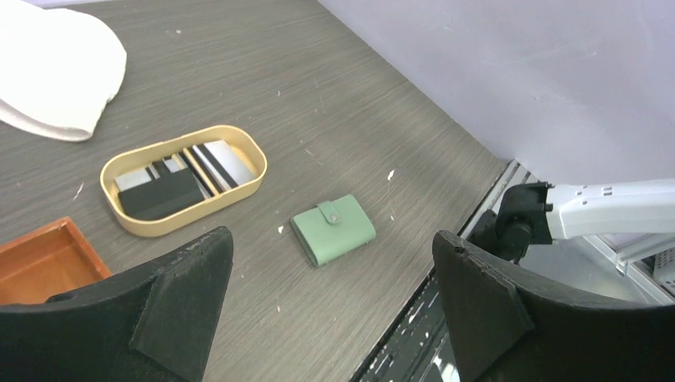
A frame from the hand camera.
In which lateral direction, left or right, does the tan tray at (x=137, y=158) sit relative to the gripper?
left
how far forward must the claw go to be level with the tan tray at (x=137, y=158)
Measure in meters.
0.213 m
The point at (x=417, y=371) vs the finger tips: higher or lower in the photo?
lower
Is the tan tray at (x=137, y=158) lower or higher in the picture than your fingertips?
higher
